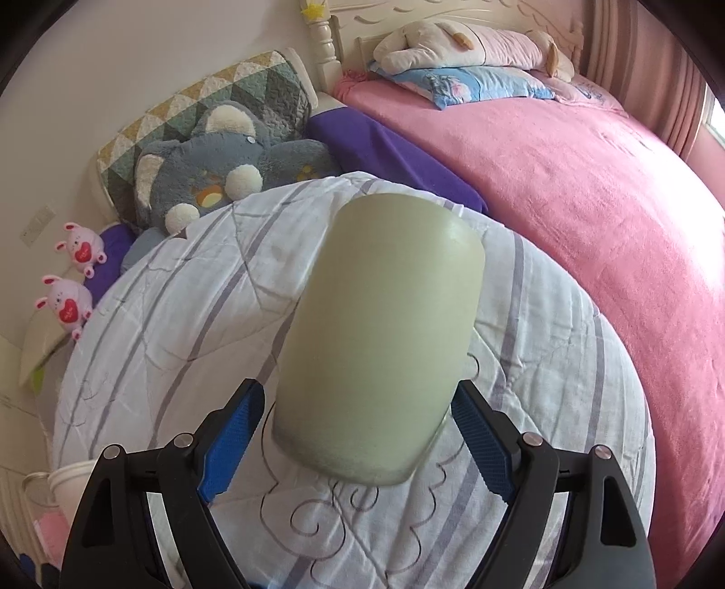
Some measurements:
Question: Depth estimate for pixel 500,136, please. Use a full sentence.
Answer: The camera is separated from pixel 500,136 by 48.5 centimeters.

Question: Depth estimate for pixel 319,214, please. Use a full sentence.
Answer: The camera is separated from pixel 319,214 by 20.3 centimeters.

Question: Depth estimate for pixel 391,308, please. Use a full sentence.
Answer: The camera is separated from pixel 391,308 by 9.5 centimeters.

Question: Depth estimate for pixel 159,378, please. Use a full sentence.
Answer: The camera is separated from pixel 159,378 by 15.8 centimeters.

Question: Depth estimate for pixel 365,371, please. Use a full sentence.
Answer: The camera is separated from pixel 365,371 by 9.3 centimeters.

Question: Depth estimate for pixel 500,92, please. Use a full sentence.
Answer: The camera is separated from pixel 500,92 by 60.1 centimeters.

